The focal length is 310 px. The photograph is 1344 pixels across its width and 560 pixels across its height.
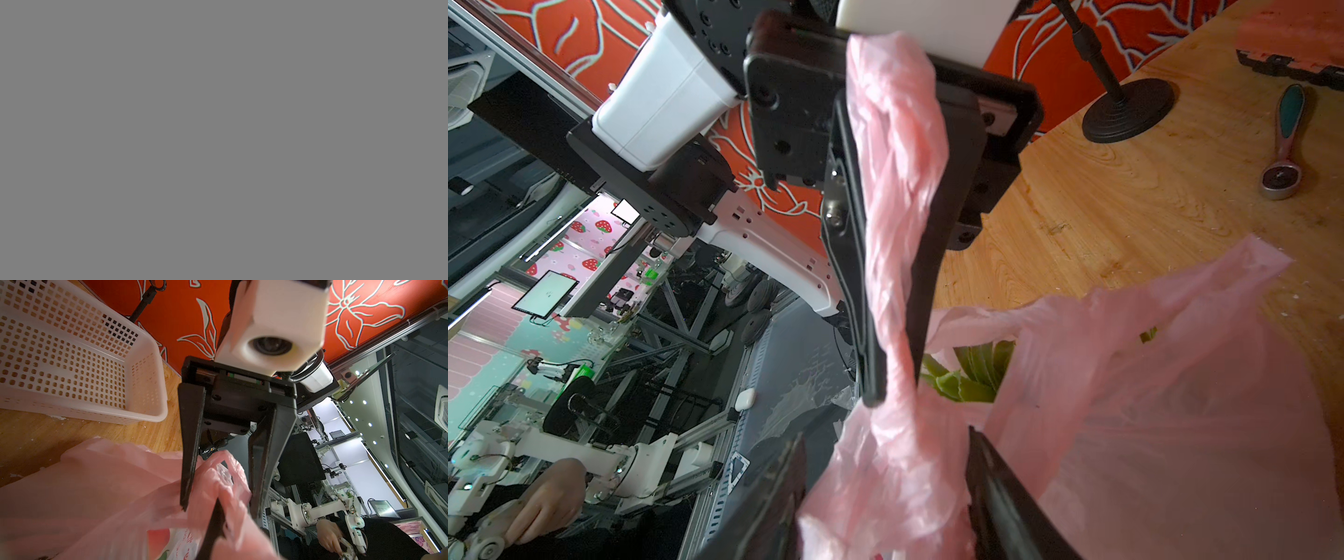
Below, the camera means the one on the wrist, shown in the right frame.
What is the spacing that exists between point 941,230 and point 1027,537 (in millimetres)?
66

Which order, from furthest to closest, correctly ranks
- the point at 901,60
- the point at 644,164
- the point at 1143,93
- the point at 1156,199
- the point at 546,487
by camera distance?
the point at 546,487, the point at 1143,93, the point at 1156,199, the point at 644,164, the point at 901,60

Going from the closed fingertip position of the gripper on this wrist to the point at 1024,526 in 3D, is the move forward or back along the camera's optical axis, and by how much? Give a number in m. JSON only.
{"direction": "back", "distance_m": 0.032}

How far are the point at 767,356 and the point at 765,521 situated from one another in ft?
2.72

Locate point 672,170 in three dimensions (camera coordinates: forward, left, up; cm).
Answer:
(31.7, 21.6, 9.7)

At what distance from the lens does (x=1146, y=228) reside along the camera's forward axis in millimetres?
384

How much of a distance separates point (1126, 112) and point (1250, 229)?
252mm

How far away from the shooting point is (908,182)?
0.07 m

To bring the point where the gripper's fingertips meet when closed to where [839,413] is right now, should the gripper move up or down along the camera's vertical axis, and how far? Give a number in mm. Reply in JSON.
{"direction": "down", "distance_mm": 176}

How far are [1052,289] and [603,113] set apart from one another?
0.51 metres

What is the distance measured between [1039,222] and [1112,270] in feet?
0.46

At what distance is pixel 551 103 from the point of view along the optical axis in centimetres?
61.3

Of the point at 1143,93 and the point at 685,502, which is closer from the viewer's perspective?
the point at 1143,93

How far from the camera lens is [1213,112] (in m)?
0.41

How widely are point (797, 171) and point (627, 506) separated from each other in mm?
1061

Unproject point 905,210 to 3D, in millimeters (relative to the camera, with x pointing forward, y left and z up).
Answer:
(72, -4, 13)

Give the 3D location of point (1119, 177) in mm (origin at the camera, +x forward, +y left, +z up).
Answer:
(446, -332, 127)

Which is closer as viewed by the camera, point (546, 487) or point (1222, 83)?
point (1222, 83)

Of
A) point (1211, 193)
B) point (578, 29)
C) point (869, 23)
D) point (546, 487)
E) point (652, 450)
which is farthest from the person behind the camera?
point (652, 450)

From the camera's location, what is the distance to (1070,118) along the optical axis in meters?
0.58

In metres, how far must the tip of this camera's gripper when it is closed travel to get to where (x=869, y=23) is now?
0.12

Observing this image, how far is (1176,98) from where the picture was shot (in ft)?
1.49

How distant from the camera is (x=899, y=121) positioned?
6.7 centimetres

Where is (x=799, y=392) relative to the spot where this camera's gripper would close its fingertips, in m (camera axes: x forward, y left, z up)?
(0.556, 0.180, -0.179)

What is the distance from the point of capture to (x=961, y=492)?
3.19 inches

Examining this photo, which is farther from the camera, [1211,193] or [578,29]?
[578,29]

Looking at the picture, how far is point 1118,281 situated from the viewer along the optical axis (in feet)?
1.22
